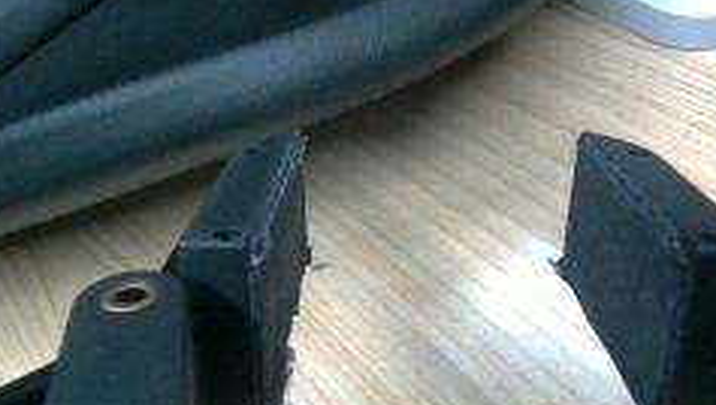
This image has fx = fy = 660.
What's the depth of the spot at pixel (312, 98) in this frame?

141 millimeters from the camera.

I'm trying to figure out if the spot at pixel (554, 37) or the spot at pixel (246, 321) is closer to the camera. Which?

The spot at pixel (246, 321), I think.

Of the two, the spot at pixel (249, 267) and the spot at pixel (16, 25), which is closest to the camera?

The spot at pixel (249, 267) is closer to the camera.

